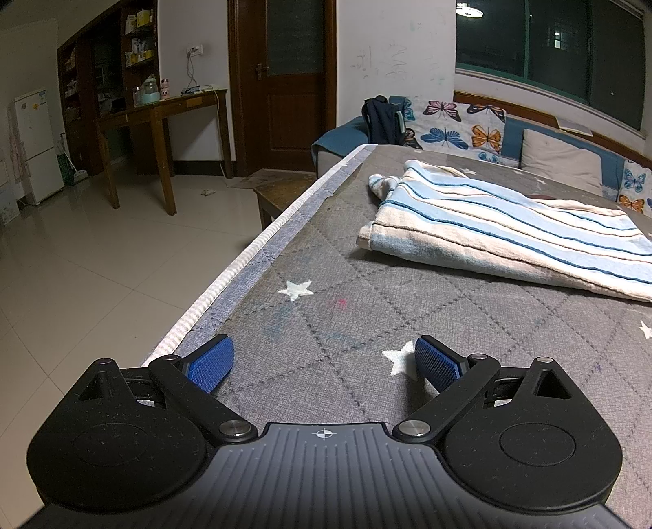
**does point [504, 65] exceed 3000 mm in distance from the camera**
No

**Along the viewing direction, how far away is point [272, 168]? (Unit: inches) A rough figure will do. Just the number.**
101

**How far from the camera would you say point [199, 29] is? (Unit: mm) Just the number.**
1771

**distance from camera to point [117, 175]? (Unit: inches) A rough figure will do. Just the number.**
112

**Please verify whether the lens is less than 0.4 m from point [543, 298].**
Yes

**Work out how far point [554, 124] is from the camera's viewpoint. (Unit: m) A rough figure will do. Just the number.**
1.50

